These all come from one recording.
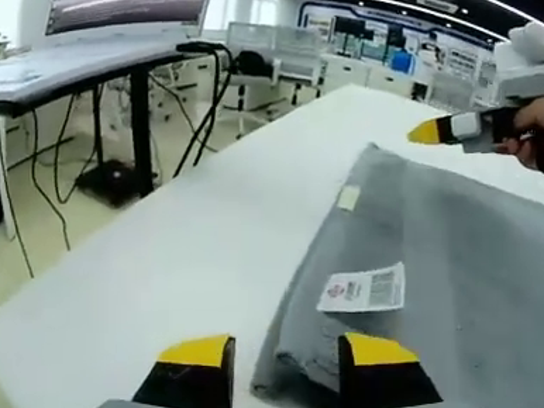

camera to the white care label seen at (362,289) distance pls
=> 16.8 centimetres
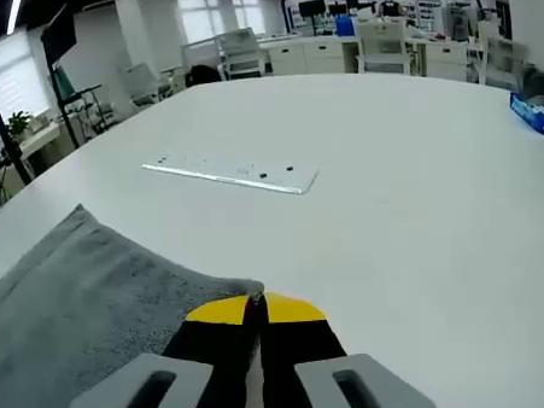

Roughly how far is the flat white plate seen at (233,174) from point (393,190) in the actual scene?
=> 19.7 centimetres
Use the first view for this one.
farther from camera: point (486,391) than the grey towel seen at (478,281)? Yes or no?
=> no
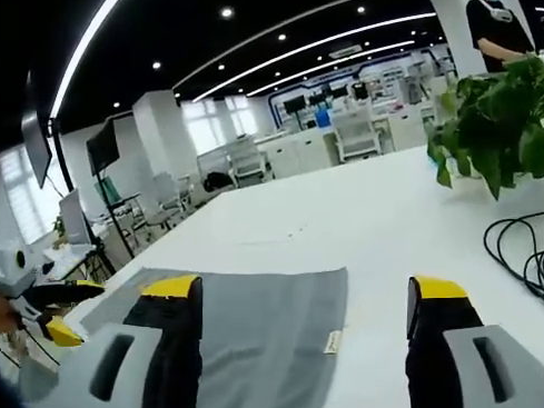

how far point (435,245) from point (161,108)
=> 508.3 centimetres
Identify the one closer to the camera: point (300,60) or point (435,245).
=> point (435,245)
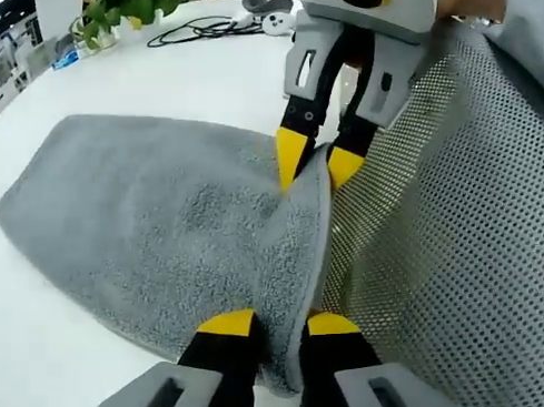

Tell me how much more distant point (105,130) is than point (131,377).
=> 10.6 centimetres
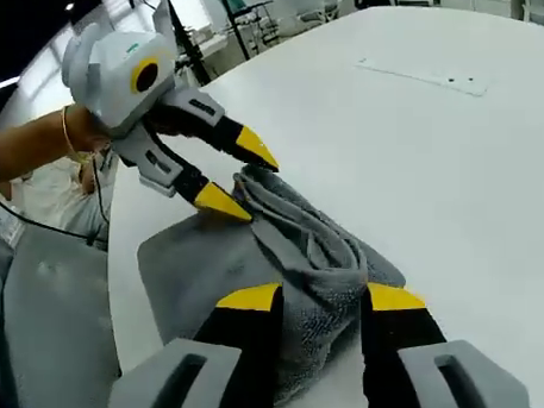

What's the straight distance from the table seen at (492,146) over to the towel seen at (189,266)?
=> 31.8 centimetres
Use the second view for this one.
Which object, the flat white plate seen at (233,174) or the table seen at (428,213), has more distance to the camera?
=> the flat white plate
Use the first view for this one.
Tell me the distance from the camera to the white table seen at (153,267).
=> 18.0 centimetres
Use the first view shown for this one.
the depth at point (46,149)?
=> 202.4 centimetres
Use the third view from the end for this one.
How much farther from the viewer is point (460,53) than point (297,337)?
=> 171.6 centimetres
